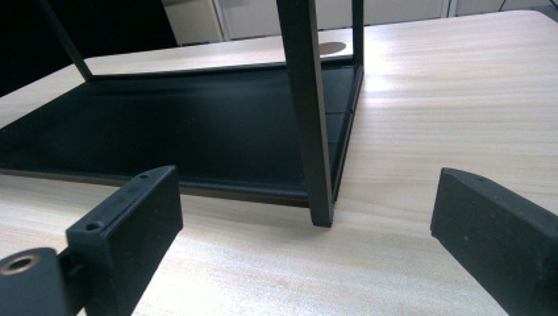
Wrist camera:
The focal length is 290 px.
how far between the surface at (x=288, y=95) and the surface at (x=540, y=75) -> 291 mm
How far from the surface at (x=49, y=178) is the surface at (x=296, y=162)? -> 281 mm
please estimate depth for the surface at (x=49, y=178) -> 317 mm
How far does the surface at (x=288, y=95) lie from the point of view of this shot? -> 358 mm
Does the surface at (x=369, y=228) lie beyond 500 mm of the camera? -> no
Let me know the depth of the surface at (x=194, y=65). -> 587 mm
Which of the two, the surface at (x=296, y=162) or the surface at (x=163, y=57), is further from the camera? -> the surface at (x=163, y=57)
